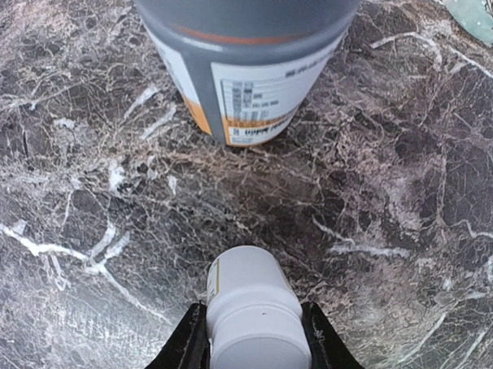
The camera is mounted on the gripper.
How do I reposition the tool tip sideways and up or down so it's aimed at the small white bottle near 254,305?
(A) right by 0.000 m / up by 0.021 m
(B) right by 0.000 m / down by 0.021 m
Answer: (A) right by 0.000 m / up by 0.021 m
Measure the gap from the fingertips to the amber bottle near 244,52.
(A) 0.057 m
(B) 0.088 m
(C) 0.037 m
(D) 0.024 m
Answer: (B) 0.088 m
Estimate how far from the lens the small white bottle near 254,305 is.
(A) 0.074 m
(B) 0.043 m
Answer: (A) 0.074 m
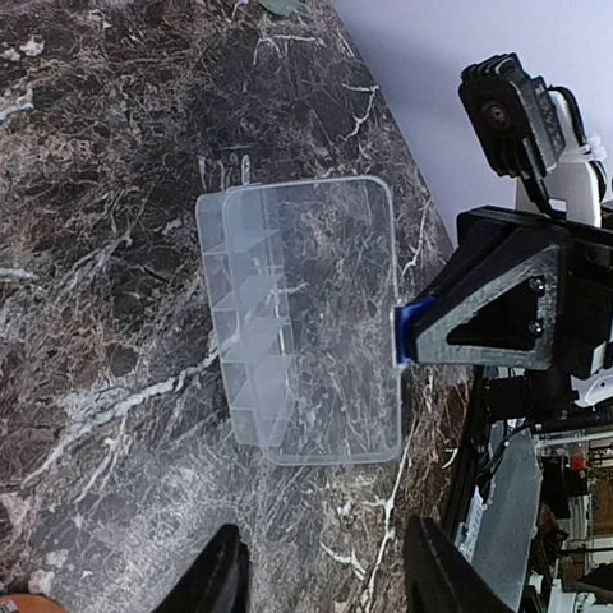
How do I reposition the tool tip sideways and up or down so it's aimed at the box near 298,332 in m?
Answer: Left by 0.011 m / up by 0.009 m
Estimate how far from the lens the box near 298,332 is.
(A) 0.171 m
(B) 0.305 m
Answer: (A) 0.171 m
